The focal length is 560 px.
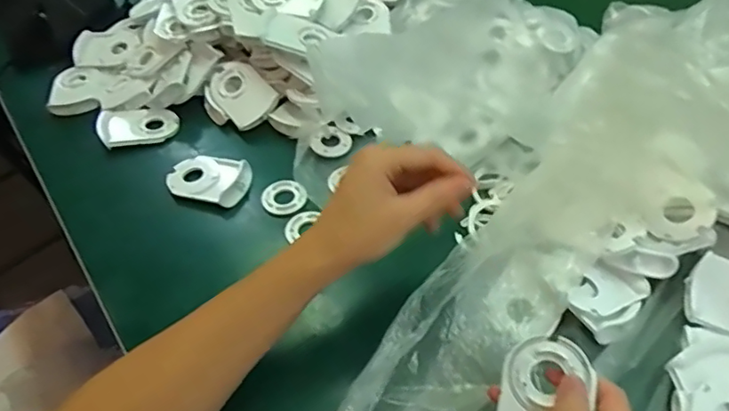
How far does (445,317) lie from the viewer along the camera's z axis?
1.432ft

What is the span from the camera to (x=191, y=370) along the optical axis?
1.226ft

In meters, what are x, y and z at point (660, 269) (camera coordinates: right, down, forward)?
(0.241, 0.052, 0.455)

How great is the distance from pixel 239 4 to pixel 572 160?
41.7cm

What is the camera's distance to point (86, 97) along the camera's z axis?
0.68m

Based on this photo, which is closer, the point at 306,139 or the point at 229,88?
the point at 306,139

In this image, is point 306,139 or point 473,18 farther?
point 473,18

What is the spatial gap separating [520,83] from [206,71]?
0.36 m

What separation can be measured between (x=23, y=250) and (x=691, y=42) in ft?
5.84

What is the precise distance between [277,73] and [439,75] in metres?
0.19

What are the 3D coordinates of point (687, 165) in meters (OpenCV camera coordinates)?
(0.287, -0.036, 0.497)

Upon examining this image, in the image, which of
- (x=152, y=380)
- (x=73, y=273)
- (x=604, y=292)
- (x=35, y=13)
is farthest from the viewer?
(x=73, y=273)

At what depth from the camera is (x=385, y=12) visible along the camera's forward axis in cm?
67.3

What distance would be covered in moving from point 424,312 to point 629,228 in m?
0.19

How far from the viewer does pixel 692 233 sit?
18.22 inches

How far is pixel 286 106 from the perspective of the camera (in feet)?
2.14

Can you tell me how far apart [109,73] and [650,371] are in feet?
2.22

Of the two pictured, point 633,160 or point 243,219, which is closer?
point 633,160

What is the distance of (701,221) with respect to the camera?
0.46 metres

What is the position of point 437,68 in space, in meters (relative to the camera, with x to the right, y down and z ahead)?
(0.080, -0.149, 0.612)

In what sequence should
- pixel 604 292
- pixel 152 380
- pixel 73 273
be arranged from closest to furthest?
pixel 152 380 < pixel 604 292 < pixel 73 273

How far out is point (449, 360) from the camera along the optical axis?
1.401ft

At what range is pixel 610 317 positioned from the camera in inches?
17.05
